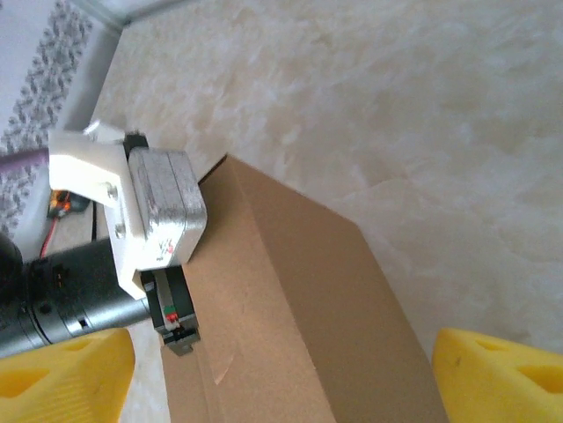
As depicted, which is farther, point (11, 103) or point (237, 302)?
point (11, 103)

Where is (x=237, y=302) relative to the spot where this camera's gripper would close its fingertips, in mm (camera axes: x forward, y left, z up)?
(46, 19, 0)

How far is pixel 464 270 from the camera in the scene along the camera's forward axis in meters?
0.228

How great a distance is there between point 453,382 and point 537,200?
0.182 meters

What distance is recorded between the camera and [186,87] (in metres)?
0.486

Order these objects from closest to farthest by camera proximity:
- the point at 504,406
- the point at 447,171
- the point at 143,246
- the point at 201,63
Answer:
1. the point at 504,406
2. the point at 143,246
3. the point at 447,171
4. the point at 201,63

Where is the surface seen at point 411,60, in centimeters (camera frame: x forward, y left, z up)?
(29.0, -10.9, 13.1)

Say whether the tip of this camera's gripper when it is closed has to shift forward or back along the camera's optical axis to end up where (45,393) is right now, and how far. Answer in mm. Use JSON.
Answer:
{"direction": "back", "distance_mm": 32}

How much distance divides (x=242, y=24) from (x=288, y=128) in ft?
0.637

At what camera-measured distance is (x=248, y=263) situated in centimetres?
13.8

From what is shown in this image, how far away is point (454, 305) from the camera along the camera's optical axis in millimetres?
226

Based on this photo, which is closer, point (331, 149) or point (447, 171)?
point (447, 171)

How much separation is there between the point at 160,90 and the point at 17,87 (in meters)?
0.309

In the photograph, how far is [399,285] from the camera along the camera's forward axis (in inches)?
9.85

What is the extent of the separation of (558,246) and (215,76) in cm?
40.5

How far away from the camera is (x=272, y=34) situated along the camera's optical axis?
40.6 cm

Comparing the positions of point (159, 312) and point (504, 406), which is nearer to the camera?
point (504, 406)

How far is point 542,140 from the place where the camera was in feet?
0.722

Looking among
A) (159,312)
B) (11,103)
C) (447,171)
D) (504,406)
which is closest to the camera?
(504,406)

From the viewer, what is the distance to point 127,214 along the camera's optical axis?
0.431 ft

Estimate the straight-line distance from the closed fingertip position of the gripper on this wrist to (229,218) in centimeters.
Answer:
7.0

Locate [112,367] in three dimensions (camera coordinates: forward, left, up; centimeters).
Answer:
(8.3, 4.1, -3.7)

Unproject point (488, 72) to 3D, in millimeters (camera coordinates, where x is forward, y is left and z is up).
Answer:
(250, -151, 104)

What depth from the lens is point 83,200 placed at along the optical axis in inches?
22.20

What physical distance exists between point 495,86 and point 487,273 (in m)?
0.133

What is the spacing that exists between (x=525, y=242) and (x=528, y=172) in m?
0.046

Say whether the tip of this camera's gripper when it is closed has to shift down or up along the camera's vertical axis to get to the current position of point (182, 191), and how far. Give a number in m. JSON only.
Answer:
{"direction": "up", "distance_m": 0.045}
